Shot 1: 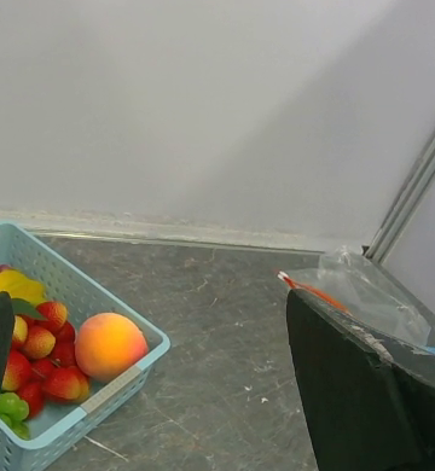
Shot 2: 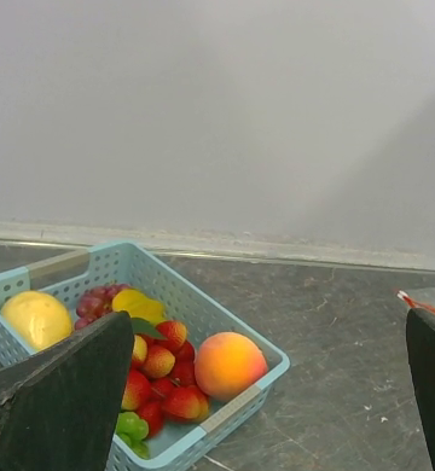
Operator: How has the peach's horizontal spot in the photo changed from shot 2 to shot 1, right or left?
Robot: left
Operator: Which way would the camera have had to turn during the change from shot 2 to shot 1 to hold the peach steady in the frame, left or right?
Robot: left
